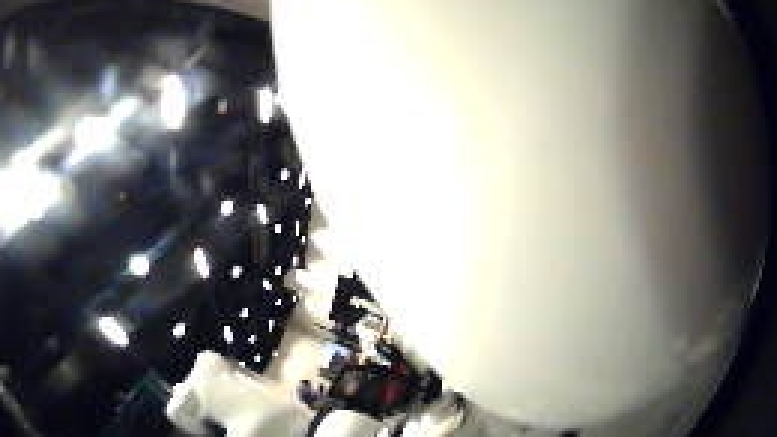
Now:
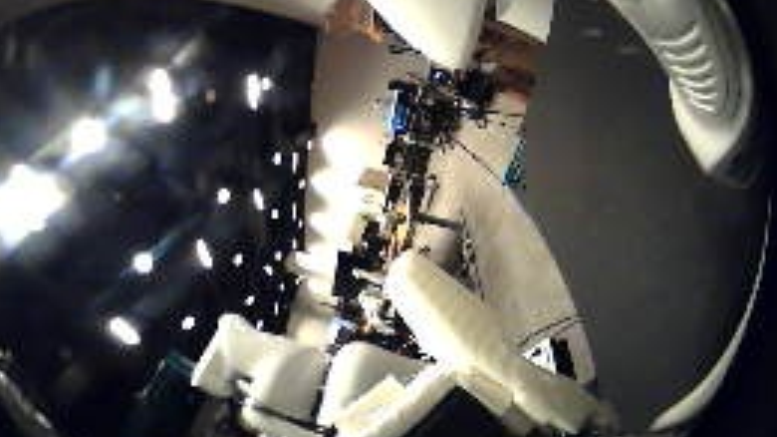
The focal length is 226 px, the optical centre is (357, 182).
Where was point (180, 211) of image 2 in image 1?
[181, 212]
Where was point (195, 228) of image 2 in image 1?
[195, 237]
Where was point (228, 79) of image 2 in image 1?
[241, 90]
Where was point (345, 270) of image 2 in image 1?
[343, 296]
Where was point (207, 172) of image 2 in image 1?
[211, 178]
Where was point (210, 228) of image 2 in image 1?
[211, 235]
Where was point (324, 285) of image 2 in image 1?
[322, 306]
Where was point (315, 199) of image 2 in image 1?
[318, 217]
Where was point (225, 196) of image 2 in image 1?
[228, 207]
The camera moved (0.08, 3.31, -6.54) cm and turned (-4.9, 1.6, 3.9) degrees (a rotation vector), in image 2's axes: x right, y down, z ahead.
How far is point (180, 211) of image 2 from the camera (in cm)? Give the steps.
Same point in image 1: (181, 212)
Lens distortion: too large to triangulate
Depth by eye ≈ 297.9 cm
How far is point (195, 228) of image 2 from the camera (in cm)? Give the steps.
Same point in image 1: (195, 237)
Lens distortion: too large to triangulate
Depth by eye ≈ 330.6 cm
